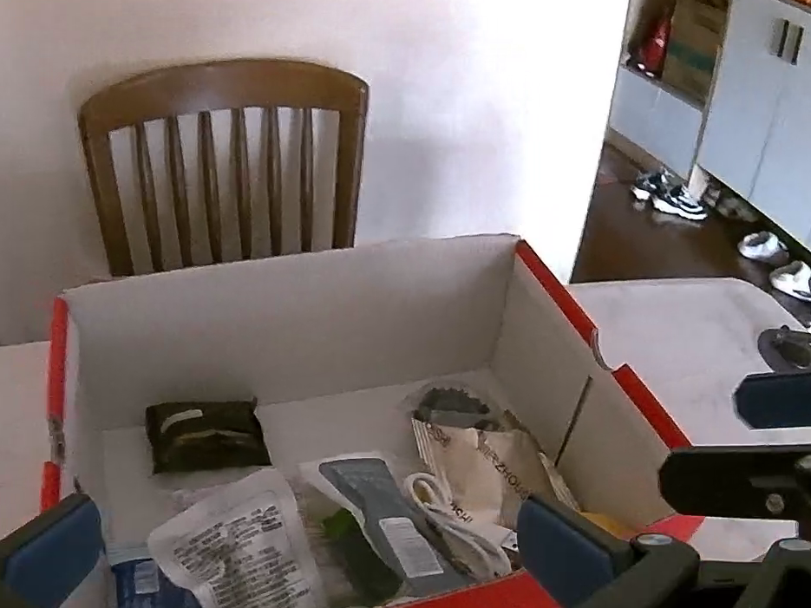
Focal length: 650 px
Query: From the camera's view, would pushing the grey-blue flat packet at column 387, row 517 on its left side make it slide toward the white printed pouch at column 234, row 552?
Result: No.
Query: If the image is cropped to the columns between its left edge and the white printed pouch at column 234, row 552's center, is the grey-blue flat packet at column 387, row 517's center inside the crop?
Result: No.
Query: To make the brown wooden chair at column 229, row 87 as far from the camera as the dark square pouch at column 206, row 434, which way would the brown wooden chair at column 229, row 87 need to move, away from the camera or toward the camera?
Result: Toward the camera.
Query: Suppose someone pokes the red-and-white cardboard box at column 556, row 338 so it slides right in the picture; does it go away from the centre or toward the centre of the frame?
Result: Away from the centre.
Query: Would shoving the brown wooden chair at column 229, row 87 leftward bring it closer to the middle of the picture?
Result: No.
